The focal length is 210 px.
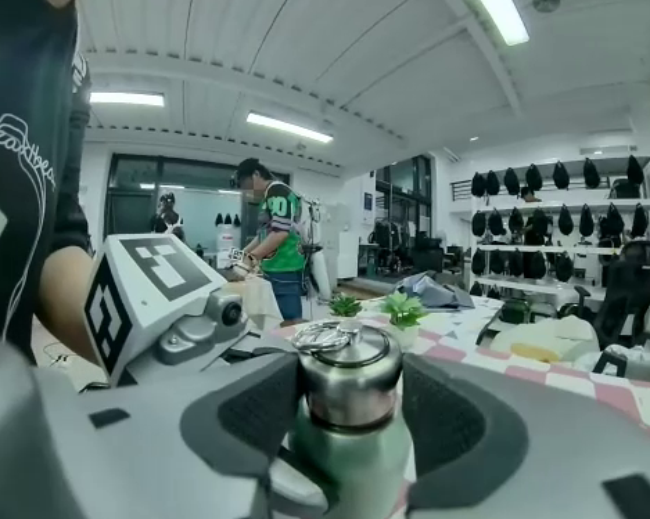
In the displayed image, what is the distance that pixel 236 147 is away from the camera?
3.534 meters

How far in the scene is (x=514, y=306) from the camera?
160.4cm

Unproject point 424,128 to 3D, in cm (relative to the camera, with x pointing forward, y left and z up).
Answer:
(267.1, -150.0, 204.7)

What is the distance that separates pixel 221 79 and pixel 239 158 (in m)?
2.132

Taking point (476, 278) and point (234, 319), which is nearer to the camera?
point (234, 319)

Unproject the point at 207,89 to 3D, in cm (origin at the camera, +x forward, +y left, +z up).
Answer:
(196.3, 148.7, 203.6)

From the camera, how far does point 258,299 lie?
4.022ft

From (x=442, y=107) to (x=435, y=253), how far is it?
79.32 inches

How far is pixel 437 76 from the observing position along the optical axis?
159.2cm

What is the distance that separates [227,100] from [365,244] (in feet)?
13.322

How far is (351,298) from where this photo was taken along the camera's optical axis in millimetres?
423

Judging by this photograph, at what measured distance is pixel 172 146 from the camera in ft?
10.188

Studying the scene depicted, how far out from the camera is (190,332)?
116 mm

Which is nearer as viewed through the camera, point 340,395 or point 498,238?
point 340,395

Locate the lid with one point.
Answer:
(348, 381)

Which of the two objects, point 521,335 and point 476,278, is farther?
point 476,278

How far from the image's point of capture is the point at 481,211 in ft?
5.847

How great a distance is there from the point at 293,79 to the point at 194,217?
9.748ft
